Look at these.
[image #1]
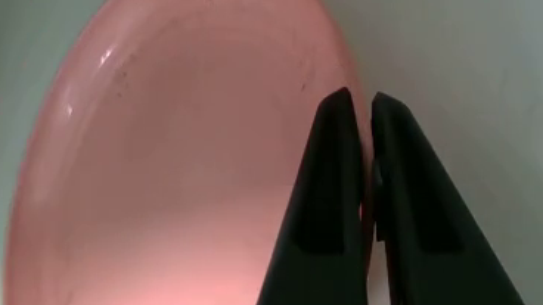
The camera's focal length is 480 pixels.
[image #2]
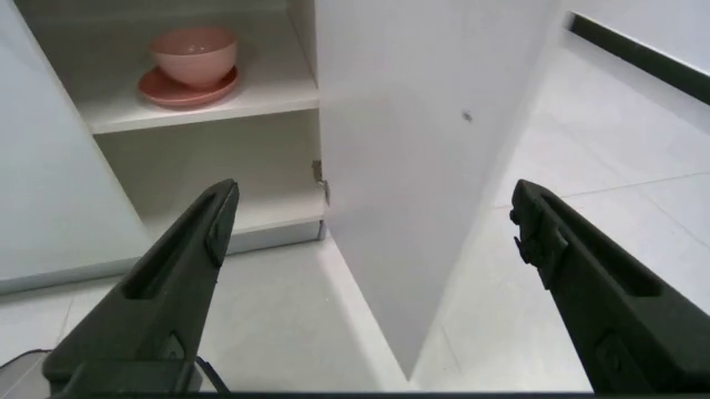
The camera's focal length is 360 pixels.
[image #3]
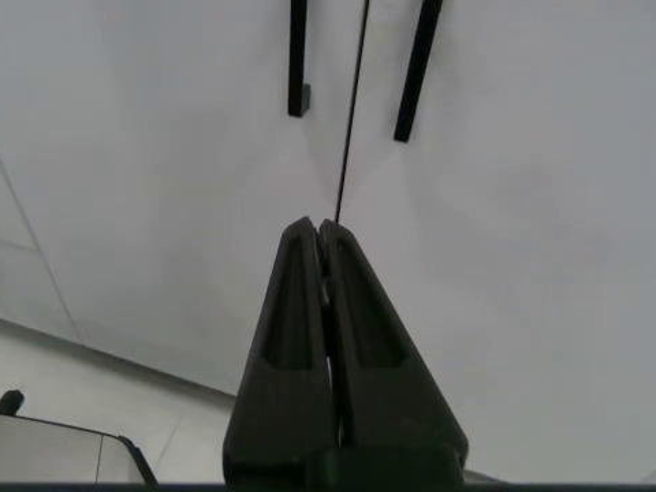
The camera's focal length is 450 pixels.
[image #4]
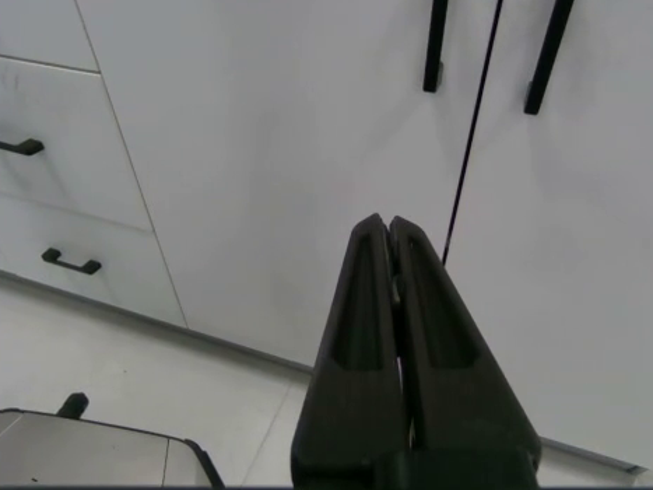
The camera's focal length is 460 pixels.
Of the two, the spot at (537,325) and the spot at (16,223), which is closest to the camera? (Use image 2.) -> The spot at (16,223) is closest.
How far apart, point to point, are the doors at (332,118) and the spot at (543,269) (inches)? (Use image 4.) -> Best guess: 9.9 inches.
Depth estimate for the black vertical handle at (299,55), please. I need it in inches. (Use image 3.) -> 11.6 inches.
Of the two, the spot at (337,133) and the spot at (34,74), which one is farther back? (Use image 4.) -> The farther one is the spot at (34,74).
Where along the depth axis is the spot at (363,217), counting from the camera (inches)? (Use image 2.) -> The depth is 23.0 inches.
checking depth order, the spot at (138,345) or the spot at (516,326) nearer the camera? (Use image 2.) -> The spot at (138,345) sits closer.
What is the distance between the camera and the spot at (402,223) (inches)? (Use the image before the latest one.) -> It's 15.1 inches away.
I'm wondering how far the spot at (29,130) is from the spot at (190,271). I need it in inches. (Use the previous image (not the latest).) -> Looks like 8.7 inches.
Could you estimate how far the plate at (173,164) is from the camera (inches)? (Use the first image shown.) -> About 7.1 inches.
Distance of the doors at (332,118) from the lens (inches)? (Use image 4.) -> The depth is 16.8 inches.
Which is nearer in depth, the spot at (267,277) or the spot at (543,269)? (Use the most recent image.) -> The spot at (543,269) is in front.
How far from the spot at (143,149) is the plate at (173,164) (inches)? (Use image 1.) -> That's roughly 0.6 inches.
